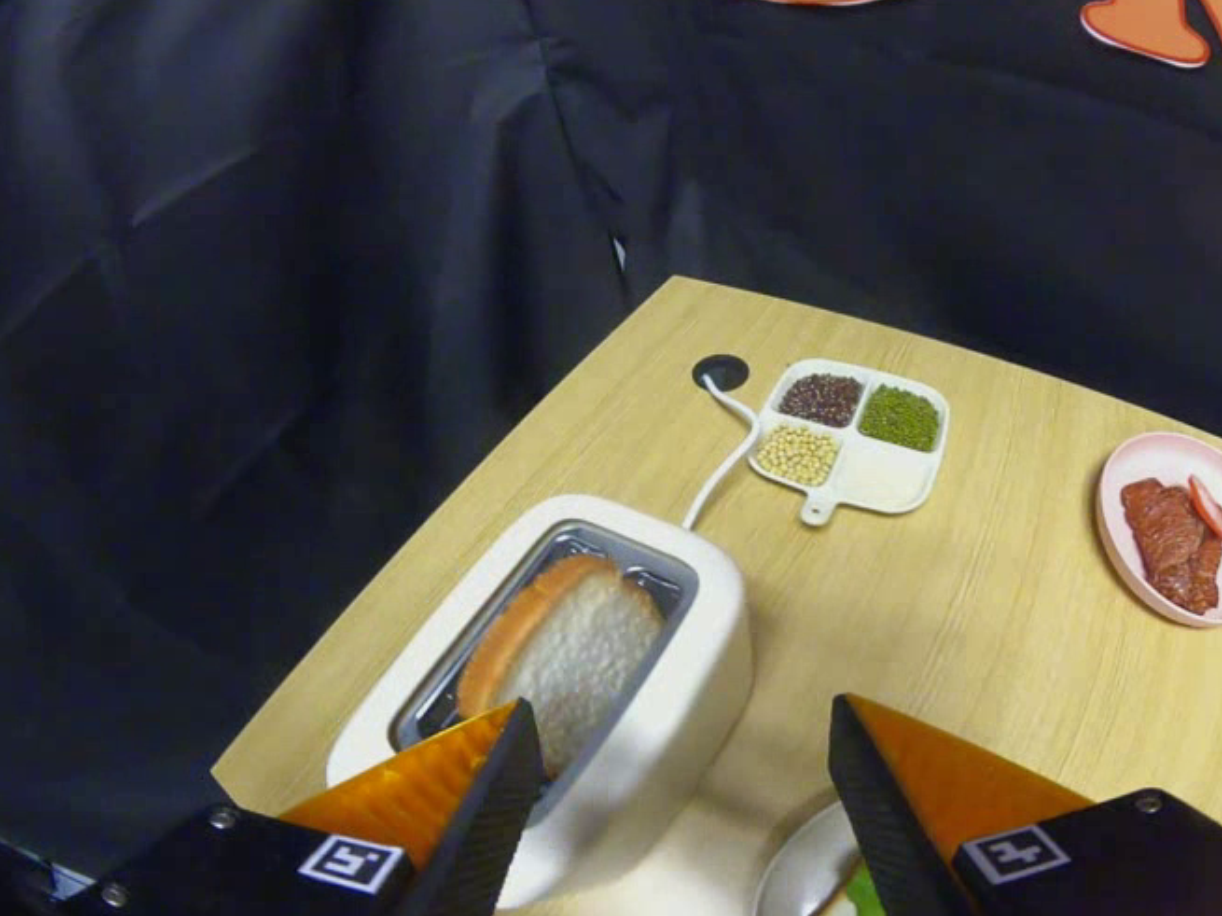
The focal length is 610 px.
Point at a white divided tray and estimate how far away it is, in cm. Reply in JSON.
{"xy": [922, 485], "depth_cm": 45.3}
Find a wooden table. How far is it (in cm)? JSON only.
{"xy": [1004, 646], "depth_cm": 36.7}
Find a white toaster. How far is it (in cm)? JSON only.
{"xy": [640, 719], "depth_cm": 21.3}
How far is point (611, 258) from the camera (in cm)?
92.6
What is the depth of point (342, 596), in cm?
77.9
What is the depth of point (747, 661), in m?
0.302
